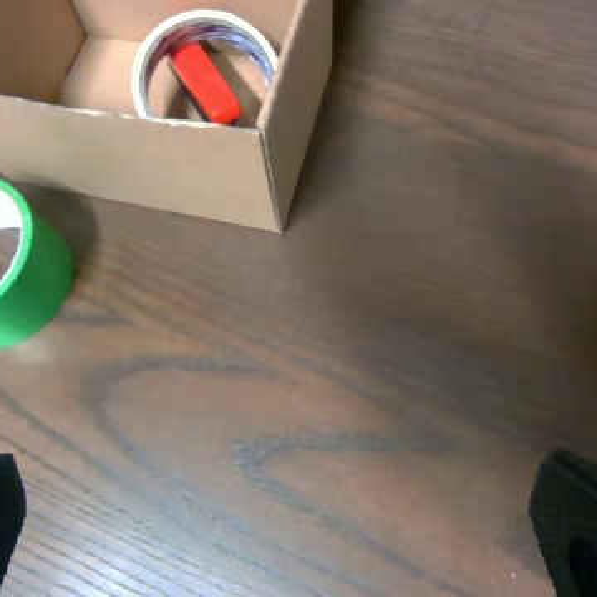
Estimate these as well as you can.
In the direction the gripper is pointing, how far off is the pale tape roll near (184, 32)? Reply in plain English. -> 11.5 inches ahead.
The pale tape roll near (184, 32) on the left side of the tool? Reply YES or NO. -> YES
